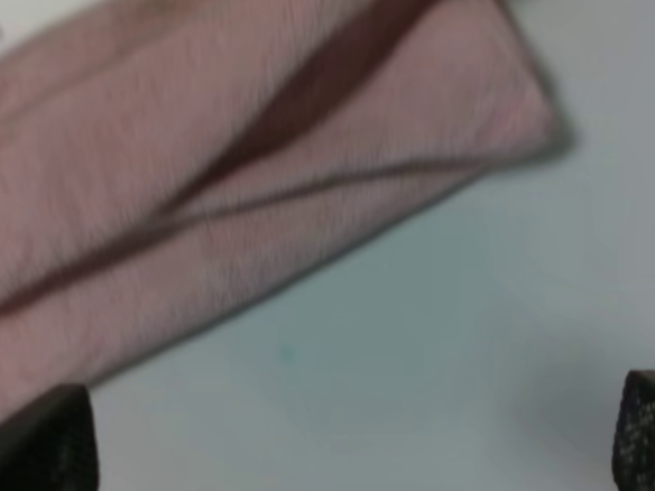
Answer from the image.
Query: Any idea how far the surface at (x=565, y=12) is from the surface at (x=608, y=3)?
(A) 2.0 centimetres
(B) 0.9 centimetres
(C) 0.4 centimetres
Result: (A) 2.0 centimetres
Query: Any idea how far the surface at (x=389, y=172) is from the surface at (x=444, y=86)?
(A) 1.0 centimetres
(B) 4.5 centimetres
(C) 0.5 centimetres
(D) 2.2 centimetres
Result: (B) 4.5 centimetres
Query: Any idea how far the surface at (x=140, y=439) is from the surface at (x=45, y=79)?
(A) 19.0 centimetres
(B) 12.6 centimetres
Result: (A) 19.0 centimetres
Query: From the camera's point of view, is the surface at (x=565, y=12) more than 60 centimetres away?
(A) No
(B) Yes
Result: (A) No
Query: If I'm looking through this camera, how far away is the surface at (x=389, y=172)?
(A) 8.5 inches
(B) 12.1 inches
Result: (B) 12.1 inches
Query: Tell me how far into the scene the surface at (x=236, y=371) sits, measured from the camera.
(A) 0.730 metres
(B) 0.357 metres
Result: (B) 0.357 metres
